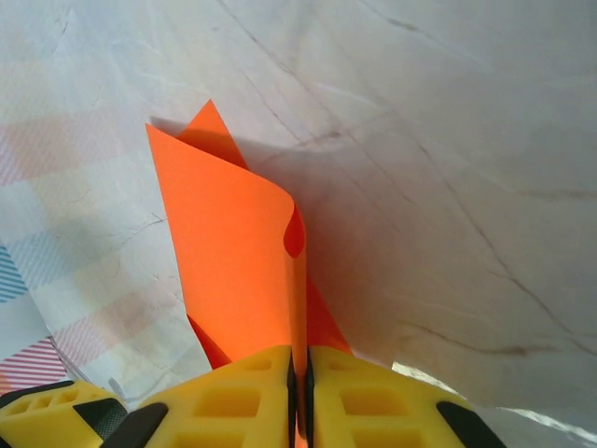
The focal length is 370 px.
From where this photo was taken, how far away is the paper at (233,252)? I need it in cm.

11.5

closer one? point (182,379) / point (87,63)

point (87,63)

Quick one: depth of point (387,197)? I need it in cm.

7.3

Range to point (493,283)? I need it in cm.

6.6

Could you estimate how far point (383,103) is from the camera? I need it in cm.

6.6

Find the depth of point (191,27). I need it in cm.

9.1

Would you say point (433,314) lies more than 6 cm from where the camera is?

Yes

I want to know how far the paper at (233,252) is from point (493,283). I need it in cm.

7.4

